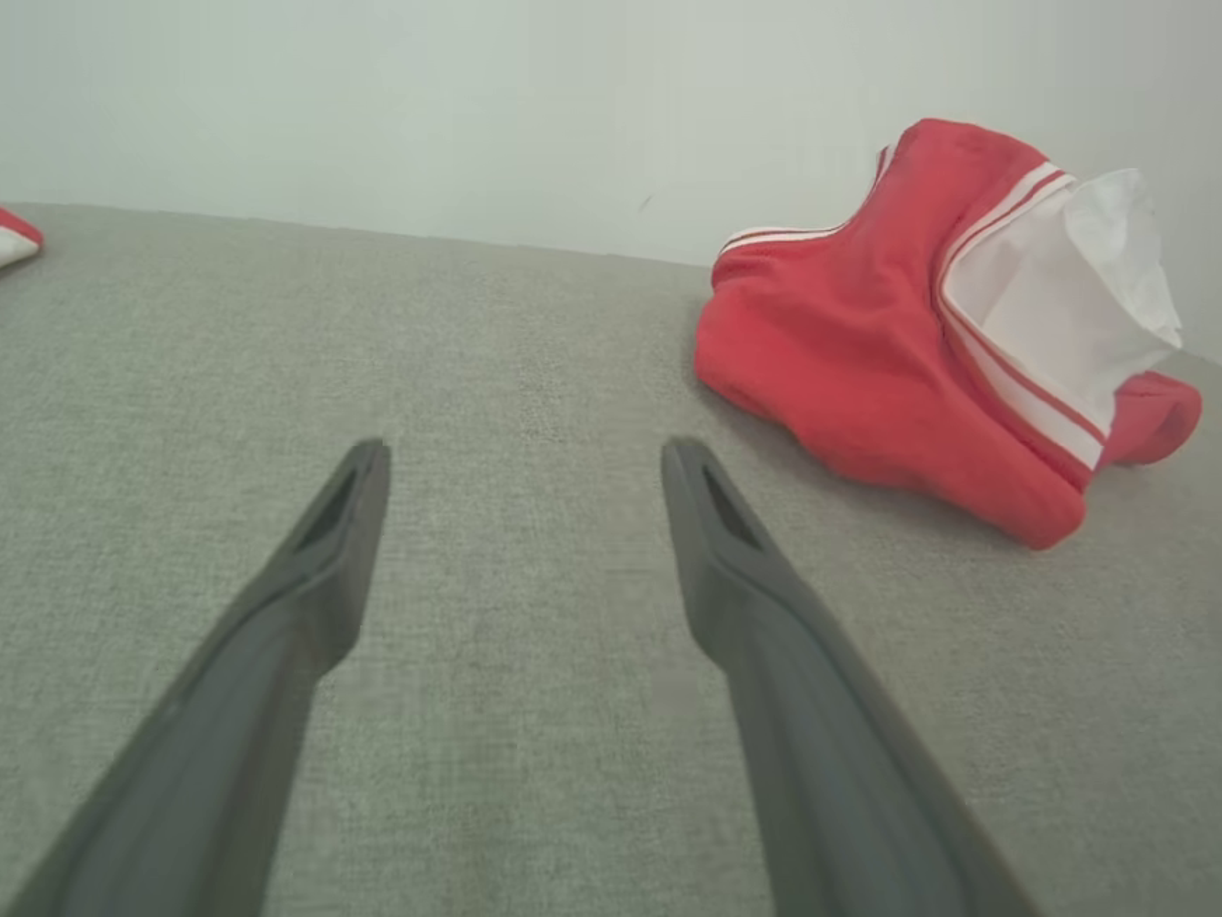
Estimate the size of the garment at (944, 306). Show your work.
True span ≈ 22.9 cm
Endpoints: (745, 231), (1200, 403)
Apparent span = sqrt((1200 - 745)^2 + (403 - 231)^2) = 486 px
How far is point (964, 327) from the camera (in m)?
0.263
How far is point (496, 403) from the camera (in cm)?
28.7
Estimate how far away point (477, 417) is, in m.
0.277
